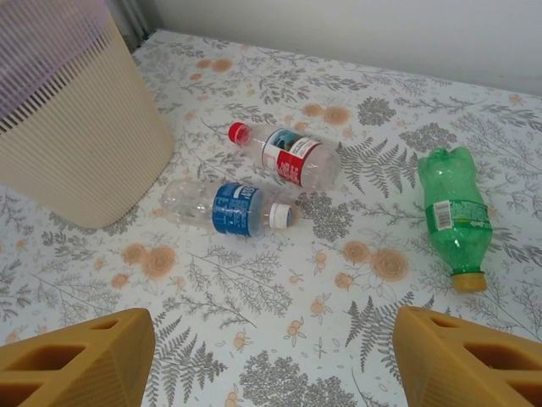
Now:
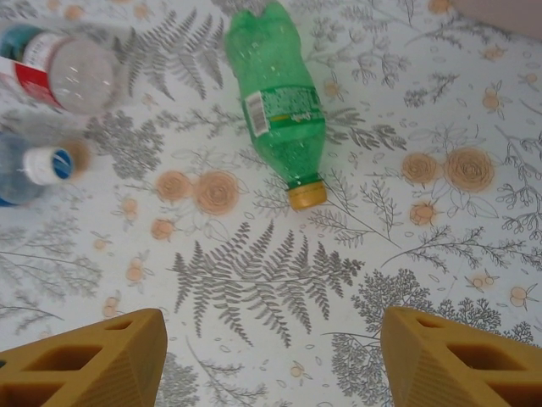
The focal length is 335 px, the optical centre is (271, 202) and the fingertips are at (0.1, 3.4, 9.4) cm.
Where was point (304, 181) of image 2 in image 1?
[469, 270]
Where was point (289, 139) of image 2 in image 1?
[464, 237]
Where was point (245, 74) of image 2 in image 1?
[436, 187]
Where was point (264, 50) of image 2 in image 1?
[454, 175]
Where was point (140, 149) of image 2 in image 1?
[334, 221]
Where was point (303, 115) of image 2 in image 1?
[478, 223]
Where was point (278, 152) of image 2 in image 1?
[453, 244]
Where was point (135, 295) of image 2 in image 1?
[315, 324]
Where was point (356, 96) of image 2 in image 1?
[509, 220]
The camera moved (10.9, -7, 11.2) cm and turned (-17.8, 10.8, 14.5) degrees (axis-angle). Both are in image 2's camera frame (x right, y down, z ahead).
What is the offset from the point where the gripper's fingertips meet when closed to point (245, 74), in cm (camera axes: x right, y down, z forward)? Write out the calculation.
In image 1: (436, 187)
Lens distortion: small
Corrected for the turn = (436, 187) rotated by (17.8, -10.8, -14.5) degrees = (351, 49)
Shift in x = 351 − 245 = 106 px
Pixels from centre = 351 − 271 = 80 px
Depth = (focal length × move right − pixels from centre × move ahead) ÷ shift = (335 × 10.9 − 80 × 11.2) ÷ 106 = (3651.5 − 896) ÷ 106 = 2755.5 ÷ 106 = 26.0 cm
Right of the camera = (x − centre x) × depth ÷ focal length = (245 − 271) × 26.0 ÷ 335 = -2.0 cm
Down from the camera = (y − centre y) × depth ÷ focal length = (74 − 202) × 26.0 ÷ 335 = -9.9 cm
Offset = (right, down, depth) − fingertips = (-2.0, -9.9, 26.0) − (0.1, 3.4, 9.4) = (-2.1, -13.3, 16.6) cm
Between the fingers? no
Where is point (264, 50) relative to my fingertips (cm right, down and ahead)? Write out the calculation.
In image 1: (454, 175)
Lens distortion: small
Corrected for the turn = (454, 175) rotated by (17.8, -10.8, -14.5) degrees = (366, 32)
Shift in x = 366 − 264 = 102 px
Pixels from centre = 366 − 271 = 95 px
Depth = (focal length × move right − pixels from centre × move ahead) ÷ shift = (335 × 10.9 − 95 × 11.2) ÷ 102 = (3651.5 − 1064) ÷ 102 = 2587.5 ÷ 102 = 25.4 cm
Right of the camera = (x − centre x) × depth ÷ focal length = (264 − 271) × 25.4 ÷ 335 = -0.5 cm
Down from the camera = (y − centre y) × depth ÷ focal length = (50 − 202) × 25.4 ÷ 335 = -11.5 cm
Offset = (right, down, depth) − fingertips = (-0.5, -11.5, 25.4) − (0.1, 3.4, 9.4) = (-0.6, -14.9, 16.0) cm
Between the fingers? no
